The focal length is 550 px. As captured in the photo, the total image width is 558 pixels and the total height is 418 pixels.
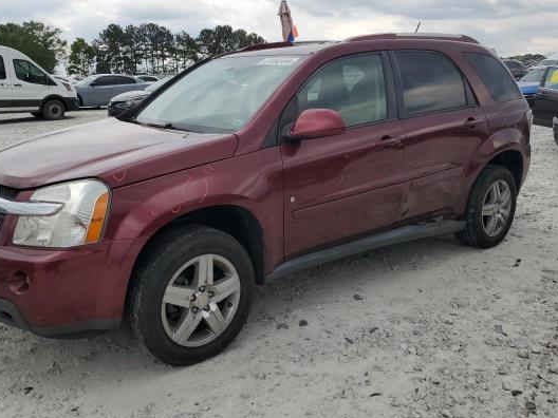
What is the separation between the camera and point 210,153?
293 cm

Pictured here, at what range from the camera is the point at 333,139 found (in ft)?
11.2

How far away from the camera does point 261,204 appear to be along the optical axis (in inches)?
121

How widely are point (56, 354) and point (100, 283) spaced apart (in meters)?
0.82

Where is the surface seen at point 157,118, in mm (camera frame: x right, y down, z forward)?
(-820, -612, 3715)

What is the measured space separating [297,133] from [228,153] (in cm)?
41

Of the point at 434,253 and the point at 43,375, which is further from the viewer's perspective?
the point at 434,253

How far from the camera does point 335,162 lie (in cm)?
340

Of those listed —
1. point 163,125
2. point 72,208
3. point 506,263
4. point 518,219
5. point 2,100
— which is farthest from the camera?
point 2,100

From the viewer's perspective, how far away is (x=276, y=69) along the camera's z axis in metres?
3.52

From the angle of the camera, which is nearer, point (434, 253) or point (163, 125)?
point (163, 125)

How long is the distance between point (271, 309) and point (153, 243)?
117 centimetres

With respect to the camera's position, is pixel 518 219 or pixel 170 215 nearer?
pixel 170 215

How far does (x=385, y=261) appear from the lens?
4.49 metres

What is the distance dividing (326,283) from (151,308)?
1.69 metres

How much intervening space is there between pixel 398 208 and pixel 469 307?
2.60 feet

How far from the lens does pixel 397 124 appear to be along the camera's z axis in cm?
380

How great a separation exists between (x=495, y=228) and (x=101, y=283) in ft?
11.1

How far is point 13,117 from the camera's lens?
17694 mm

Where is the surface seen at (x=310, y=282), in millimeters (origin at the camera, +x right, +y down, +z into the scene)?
(228, 541, 4101)

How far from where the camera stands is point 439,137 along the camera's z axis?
13.2 feet

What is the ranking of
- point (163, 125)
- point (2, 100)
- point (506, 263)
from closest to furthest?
point (163, 125), point (506, 263), point (2, 100)

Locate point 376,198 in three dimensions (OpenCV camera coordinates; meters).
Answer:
(0.64, -0.07, 3.68)
